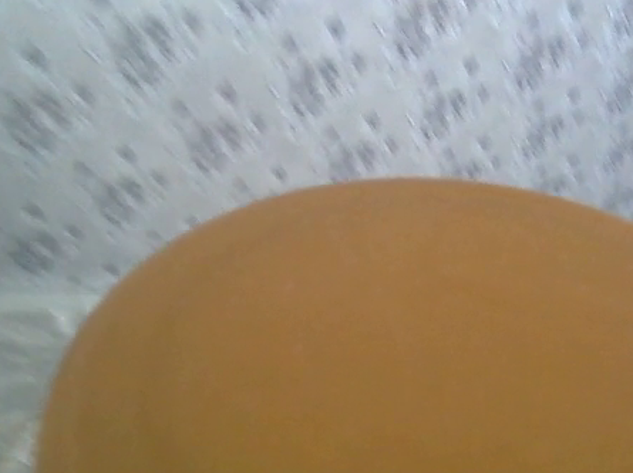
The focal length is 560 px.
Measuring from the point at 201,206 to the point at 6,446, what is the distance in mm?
222

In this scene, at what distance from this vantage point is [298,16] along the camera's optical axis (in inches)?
14.75

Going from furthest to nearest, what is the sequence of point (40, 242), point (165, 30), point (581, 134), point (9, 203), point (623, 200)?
point (623, 200) → point (581, 134) → point (40, 242) → point (9, 203) → point (165, 30)

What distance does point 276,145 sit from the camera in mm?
449

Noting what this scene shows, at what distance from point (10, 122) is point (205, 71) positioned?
0.422 feet

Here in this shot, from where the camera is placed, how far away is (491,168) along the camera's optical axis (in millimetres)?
524

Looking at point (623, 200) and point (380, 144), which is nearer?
point (380, 144)

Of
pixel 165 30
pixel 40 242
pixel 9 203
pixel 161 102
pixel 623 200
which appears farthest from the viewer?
pixel 623 200

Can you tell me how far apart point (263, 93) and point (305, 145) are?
0.060m

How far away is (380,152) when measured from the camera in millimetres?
478

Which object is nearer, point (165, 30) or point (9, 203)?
point (165, 30)

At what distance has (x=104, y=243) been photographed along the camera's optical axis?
484 millimetres

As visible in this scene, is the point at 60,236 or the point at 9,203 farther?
the point at 60,236

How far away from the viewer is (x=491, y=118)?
0.477m

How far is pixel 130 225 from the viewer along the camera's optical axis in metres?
0.476

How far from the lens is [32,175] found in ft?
1.377

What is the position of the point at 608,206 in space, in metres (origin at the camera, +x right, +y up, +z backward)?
(0.338, 0.036, -0.617)

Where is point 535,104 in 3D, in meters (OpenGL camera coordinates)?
(0.191, 0.115, -0.476)

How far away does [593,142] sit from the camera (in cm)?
53.0

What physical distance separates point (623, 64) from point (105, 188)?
17.21 inches

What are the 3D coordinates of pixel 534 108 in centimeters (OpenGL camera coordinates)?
(19.1, 11.3, -48.0)

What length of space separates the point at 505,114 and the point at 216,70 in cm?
24.5

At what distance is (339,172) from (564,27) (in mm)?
211
